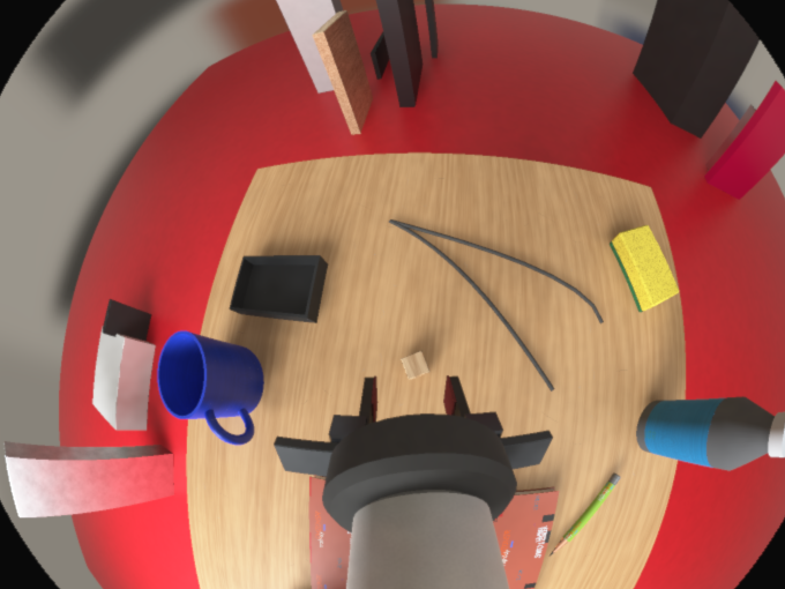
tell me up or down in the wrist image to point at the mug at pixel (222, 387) down
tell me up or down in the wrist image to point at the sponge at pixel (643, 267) up
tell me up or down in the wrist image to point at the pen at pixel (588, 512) down
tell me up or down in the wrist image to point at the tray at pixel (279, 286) up
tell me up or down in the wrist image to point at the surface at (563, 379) down
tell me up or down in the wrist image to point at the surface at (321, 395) down
